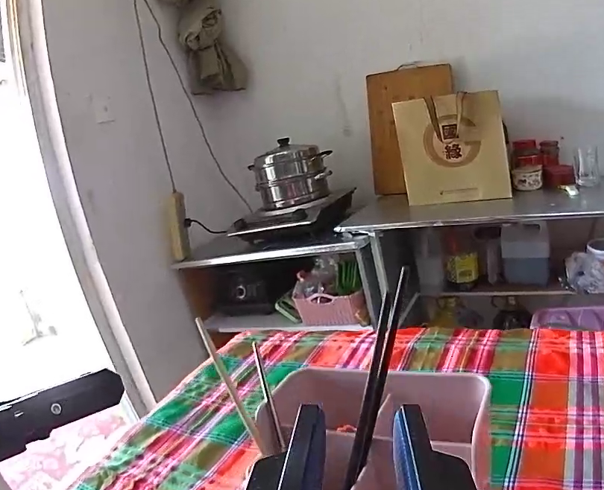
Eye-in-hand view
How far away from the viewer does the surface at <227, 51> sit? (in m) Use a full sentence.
The camera's distance to the surface at <227, 51> comes out to 1.77 m.
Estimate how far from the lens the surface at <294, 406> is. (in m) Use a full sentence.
The surface at <294, 406> is at a depth of 0.32 m.
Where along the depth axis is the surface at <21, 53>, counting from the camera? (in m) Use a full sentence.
The camera's distance to the surface at <21, 53> comes out to 1.20 m.
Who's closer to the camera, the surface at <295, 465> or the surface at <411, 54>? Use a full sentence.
The surface at <295, 465> and the surface at <411, 54> differ in depth, and the closer of them is the surface at <295, 465>.
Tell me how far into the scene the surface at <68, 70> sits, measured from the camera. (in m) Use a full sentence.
The surface at <68, 70> sits 1.27 m from the camera.
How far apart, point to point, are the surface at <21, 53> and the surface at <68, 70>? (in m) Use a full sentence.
Taking depth into account, the surface at <21, 53> and the surface at <68, 70> are 0.19 m apart.
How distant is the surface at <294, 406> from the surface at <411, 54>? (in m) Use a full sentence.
Taking depth into account, the surface at <411, 54> and the surface at <294, 406> are 1.46 m apart.
